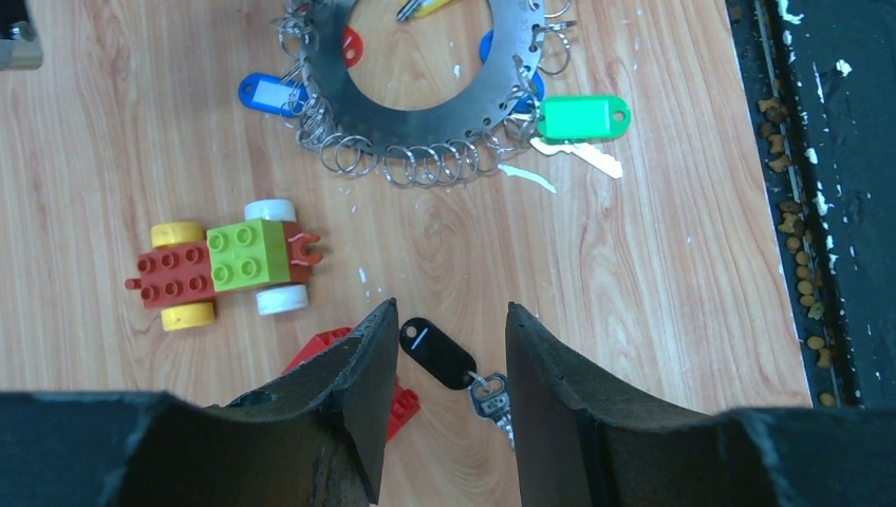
Is the x-value of the green-tagged key seen at (586,116) larger than that of the blue-tagged key seen at (265,94) in the image?
=> yes
If this image had been mistakenly mirrored left-to-right, on which side of the blue-tagged key seen at (265,94) would the green-tagged key seen at (586,116) appear, left or right?
=> left
